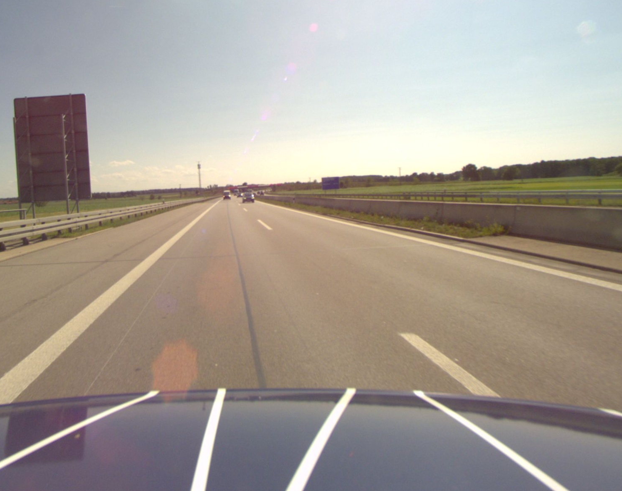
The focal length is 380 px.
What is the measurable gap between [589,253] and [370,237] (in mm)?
5712

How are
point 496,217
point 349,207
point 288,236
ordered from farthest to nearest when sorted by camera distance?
point 349,207
point 288,236
point 496,217

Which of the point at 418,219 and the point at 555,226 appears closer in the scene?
the point at 555,226

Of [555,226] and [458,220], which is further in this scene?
[458,220]

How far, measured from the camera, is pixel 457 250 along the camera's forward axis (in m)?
10.9

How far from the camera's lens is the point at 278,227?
17.9 metres

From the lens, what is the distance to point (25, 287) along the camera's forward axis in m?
6.32

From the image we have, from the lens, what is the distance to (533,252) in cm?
1003

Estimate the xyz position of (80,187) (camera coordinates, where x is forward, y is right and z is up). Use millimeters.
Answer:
(17883, -12159, 2944)

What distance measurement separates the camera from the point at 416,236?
14.0 meters

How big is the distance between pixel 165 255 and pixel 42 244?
572cm

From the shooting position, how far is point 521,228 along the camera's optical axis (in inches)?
464

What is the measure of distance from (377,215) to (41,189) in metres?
17.6

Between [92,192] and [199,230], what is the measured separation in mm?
6874

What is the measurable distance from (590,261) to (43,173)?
21.4 metres

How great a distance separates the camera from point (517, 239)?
11.7 meters

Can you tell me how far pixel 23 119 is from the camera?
1674 cm

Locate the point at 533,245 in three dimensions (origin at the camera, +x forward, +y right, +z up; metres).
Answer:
(10.88, 5.16, 0.10)

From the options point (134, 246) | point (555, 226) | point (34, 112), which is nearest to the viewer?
point (555, 226)

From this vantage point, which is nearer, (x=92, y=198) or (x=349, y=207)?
(x=92, y=198)

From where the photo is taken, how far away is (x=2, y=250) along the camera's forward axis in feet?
30.9

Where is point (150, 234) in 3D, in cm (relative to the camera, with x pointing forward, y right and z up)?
(1536, -686, 41)

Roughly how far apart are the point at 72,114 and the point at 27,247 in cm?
1014
